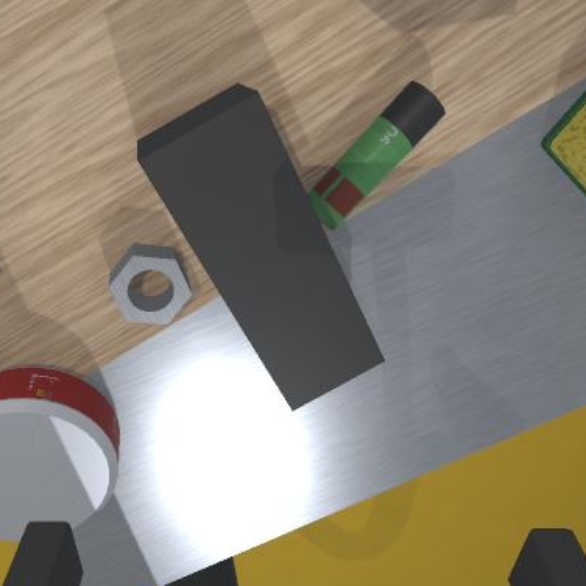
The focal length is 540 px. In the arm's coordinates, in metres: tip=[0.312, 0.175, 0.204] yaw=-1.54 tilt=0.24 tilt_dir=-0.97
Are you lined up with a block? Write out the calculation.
Block: pixel (261, 242)
Spot straight below the gripper: (210, 275)
Gap right in the picture ~ 0.015 m
Gap up in the picture ~ 0.032 m
Picture right, in the arm's axes = (cos(yaw), sin(yaw)) = (cos(-1.54), sin(-1.54)) = (0.031, -1.000)
Picture up, in the arm's axes = (-sin(yaw), cos(yaw)) = (1.000, 0.031)
Move = gap right * picture right + gap up * picture up = 0.015 * (0.031, -1.000) + 0.032 * (1.000, 0.031) = (0.032, -0.014) m
Target = tip + move = (0.312, 0.175) + (0.032, -0.014) = (0.344, 0.161) m
Length of the move = sqrt(0.032**2 + (-0.014)**2) = 0.035 m
Lined up (within 0.02 m)? 0.035 >= 0.02, so no
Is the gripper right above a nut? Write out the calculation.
Nut: pixel (150, 304)
Spot straight below the gripper: (210, 275)
Gap right in the picture ~ -0.030 m
Gap up in the picture ~ -0.009 m
Picture right, in the arm's axes = (cos(yaw), sin(yaw)) = (cos(-1.54), sin(-1.54)) = (0.031, -1.000)
Picture up, in the arm's axes = (-sin(yaw), cos(yaw)) = (1.000, 0.031)
Move = gap right * picture right + gap up * picture up = -0.030 * (0.031, -1.000) + (-0.009) * (1.000, 0.031) = (-0.010, 0.030) m
Target = tip + move = (0.312, 0.175) + (-0.010, 0.030) = (0.302, 0.205) m
Length of the move = sqrt((-0.010)**2 + 0.030**2) = 0.032 m
Lined up (within 0.02 m)? 0.032 >= 0.02, so no
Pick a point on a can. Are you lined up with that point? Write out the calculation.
Can: pixel (24, 452)
Spot straight below the gripper: (210, 275)
Gap right in the picture ~ -0.090 m
Gap up in the picture ~ -0.065 m
Picture right, in the arm's axes = (cos(yaw), sin(yaw)) = (cos(-1.54), sin(-1.54)) = (0.031, -1.000)
Picture up, in the arm's axes = (-sin(yaw), cos(yaw)) = (1.000, 0.031)
Move = gap right * picture right + gap up * picture up = -0.090 * (0.031, -1.000) + (-0.065) * (1.000, 0.031) = (-0.068, 0.088) m
Target = tip + move = (0.312, 0.175) + (-0.068, 0.088) = (0.244, 0.263) m
Length of the move = sqrt((-0.068)**2 + 0.088**2) = 0.111 m
Lined up (within 0.02 m)? 0.111 >= 0.02, so no
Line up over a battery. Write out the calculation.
Battery: pixel (374, 153)
Spot straight below the gripper: (210, 275)
Gap right in the picture ~ 0.070 m
Gap up in the picture ~ 0.060 m
Picture right, in the arm's axes = (cos(yaw), sin(yaw)) = (cos(-1.54), sin(-1.54)) = (0.031, -1.000)
Picture up, in the arm's axes = (-sin(yaw), cos(yaw)) = (1.000, 0.031)
Move = gap right * picture right + gap up * picture up = 0.070 * (0.031, -1.000) + 0.060 * (1.000, 0.031) = (0.062, -0.068) m
Target = tip + move = (0.312, 0.175) + (0.062, -0.068) = (0.374, 0.107) m
Length of the move = sqrt(0.062**2 + (-0.068)**2) = 0.092 m
Lined up before the move (within 0.02 m)? 0.092 >= 0.02, so no
